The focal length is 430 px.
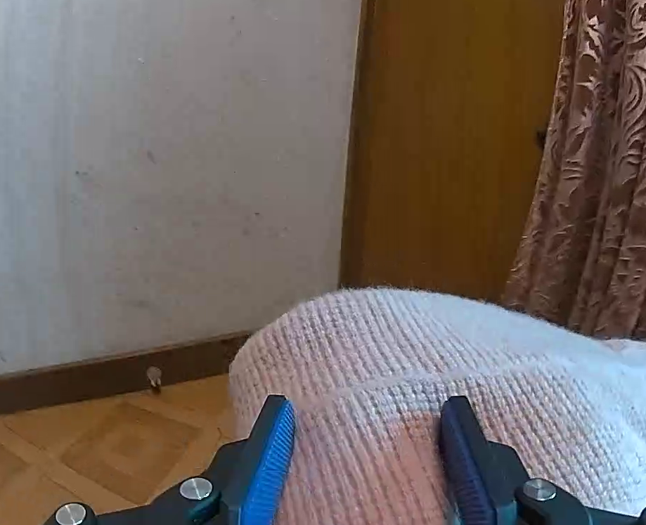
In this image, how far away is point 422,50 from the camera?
103.0 centimetres

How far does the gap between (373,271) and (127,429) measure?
2.959ft

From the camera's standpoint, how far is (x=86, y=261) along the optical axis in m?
1.06

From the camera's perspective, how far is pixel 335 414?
0.390ft

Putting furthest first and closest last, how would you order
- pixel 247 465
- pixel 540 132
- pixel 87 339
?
pixel 87 339 → pixel 540 132 → pixel 247 465

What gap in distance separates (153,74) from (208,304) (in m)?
0.69

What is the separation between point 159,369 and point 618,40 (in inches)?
56.64

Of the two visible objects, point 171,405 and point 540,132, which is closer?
point 540,132

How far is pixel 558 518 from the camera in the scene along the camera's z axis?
6.0cm

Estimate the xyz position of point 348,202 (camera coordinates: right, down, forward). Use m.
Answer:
(0.080, -0.192, 1.372)

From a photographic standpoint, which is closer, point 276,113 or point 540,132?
point 540,132

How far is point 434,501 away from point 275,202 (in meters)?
1.21

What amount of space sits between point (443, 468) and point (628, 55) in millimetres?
663

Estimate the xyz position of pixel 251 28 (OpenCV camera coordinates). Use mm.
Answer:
(-207, -638, 1041)

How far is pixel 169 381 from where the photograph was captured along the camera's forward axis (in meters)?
1.32

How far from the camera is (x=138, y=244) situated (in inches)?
44.02

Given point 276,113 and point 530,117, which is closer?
point 530,117

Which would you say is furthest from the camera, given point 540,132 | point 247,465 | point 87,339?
point 87,339

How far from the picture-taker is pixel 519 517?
6.7 cm

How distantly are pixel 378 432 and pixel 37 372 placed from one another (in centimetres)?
134.7

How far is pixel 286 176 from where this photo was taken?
4.098 feet

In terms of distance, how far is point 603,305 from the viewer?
21.83 inches

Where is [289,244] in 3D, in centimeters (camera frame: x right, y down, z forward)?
(-10.3, -5.5, 133.7)
